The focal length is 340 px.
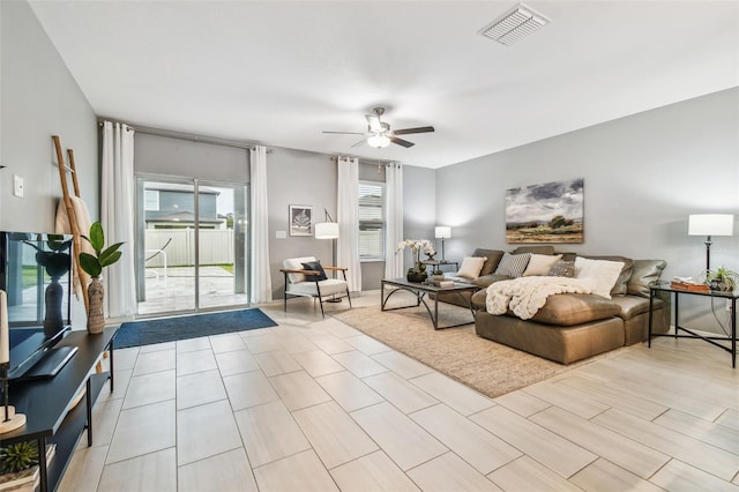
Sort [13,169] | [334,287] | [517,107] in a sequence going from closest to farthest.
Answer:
[13,169] < [517,107] < [334,287]

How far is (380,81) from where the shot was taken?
3.31 m

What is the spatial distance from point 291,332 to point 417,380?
188 cm

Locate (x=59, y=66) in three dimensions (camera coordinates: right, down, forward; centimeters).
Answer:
(-261, -151, 283)

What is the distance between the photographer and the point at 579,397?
2344 millimetres

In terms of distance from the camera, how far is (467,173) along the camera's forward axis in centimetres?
670

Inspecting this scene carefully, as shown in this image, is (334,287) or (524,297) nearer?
(524,297)

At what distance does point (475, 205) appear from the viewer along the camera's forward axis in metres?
6.54

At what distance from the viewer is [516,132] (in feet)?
16.1

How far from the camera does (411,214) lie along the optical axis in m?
7.18

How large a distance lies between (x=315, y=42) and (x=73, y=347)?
107 inches

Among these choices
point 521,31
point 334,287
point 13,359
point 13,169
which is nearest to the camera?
point 13,359

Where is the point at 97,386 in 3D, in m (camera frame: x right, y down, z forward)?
(-1.77, 0.91, 2.19)

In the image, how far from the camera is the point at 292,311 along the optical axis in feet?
16.7

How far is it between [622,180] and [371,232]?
413 centimetres

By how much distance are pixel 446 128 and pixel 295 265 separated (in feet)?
9.88

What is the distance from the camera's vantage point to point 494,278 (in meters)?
5.12

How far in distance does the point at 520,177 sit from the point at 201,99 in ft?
15.9

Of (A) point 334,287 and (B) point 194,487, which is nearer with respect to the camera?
(B) point 194,487

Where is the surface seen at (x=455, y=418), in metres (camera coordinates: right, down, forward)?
(0.54, 1.07, 2.10)

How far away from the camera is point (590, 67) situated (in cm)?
306

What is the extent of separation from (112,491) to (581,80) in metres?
4.59

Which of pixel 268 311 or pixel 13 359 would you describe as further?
pixel 268 311
